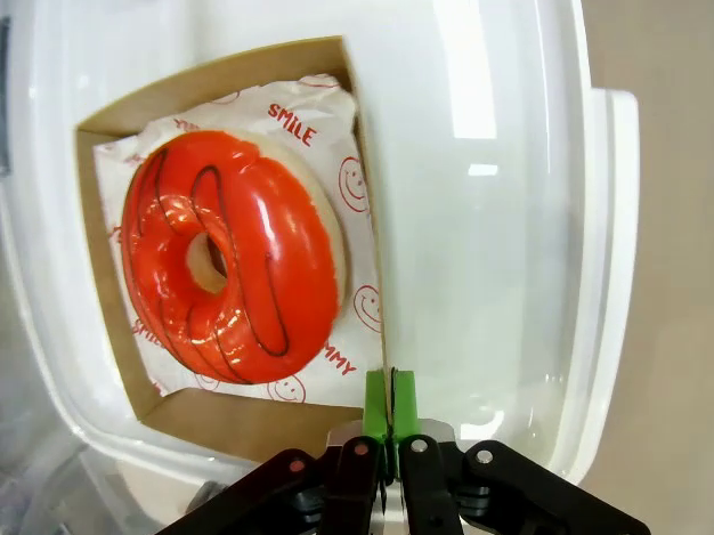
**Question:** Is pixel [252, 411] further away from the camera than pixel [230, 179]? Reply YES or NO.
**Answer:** YES

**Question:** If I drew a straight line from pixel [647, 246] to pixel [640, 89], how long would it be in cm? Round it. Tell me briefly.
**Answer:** Around 6 cm.

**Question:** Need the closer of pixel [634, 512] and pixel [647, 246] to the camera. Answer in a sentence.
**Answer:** It looks like pixel [647, 246] is nearer.

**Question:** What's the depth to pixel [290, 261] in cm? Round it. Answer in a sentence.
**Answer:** That's 13 cm.

